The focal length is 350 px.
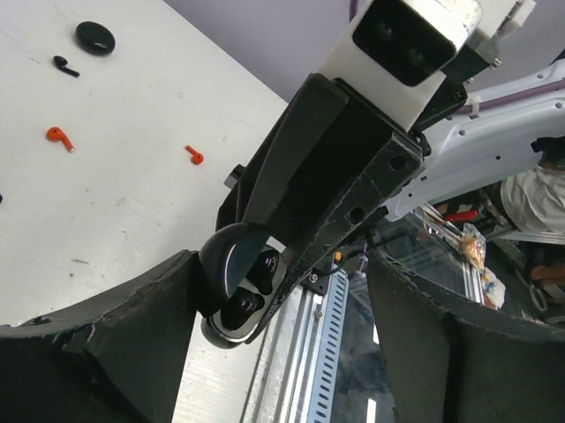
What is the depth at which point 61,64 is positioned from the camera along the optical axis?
434 mm

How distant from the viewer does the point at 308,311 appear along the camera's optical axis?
1.691ft

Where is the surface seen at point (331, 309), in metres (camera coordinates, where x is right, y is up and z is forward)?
(0.076, -0.149, 0.544)

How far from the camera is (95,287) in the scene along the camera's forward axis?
1.165 ft

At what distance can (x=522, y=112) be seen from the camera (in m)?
0.322

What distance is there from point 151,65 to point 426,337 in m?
0.573

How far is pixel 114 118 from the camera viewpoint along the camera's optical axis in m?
0.454

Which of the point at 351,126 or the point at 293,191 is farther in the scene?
the point at 293,191

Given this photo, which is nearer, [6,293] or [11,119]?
[6,293]

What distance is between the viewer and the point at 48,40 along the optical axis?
17.46 inches

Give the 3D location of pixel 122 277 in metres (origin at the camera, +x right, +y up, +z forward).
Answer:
(-0.175, -0.068, 0.375)

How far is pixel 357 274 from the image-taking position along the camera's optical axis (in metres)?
0.619

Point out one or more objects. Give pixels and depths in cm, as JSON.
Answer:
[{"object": "case", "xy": [231, 299], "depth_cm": 13.3}]

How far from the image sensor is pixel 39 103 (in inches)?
15.81

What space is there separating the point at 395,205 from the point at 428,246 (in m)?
0.423

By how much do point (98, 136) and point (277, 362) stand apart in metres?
0.367

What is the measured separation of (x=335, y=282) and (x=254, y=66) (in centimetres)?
46.0
